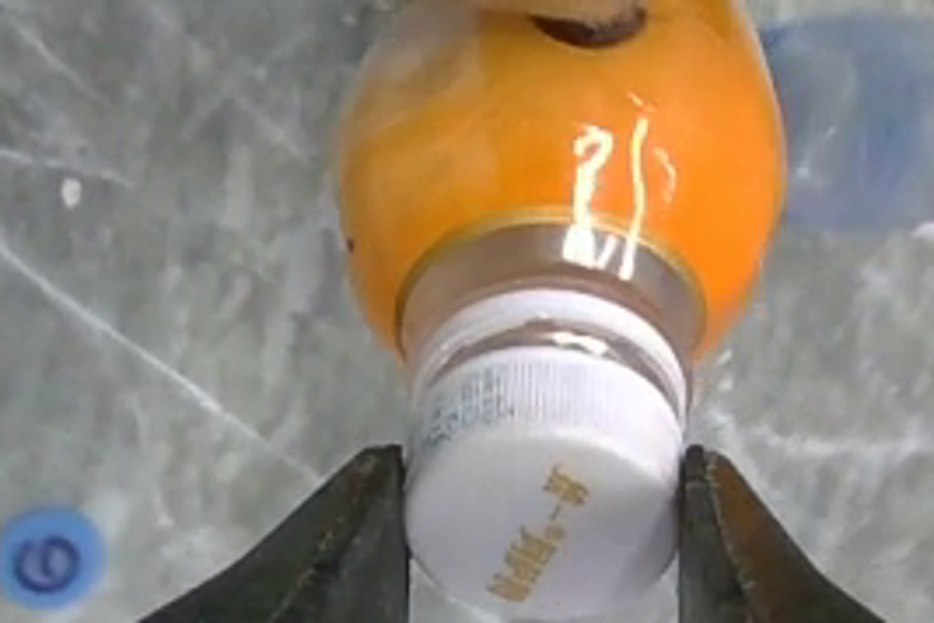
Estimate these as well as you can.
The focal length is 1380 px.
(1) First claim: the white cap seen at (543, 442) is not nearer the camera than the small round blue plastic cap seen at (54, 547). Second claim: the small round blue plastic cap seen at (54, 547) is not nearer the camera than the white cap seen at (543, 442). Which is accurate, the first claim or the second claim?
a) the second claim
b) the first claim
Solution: a
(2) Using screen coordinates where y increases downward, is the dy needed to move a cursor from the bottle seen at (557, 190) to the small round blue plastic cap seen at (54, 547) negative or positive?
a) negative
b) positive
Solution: b
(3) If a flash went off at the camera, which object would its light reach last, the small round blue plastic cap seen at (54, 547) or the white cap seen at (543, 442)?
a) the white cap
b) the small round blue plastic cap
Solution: b
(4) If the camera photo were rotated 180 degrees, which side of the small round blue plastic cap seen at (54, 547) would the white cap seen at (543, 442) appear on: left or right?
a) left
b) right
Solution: a
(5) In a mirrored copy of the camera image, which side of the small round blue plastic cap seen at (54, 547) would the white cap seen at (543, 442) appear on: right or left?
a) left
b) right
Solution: a
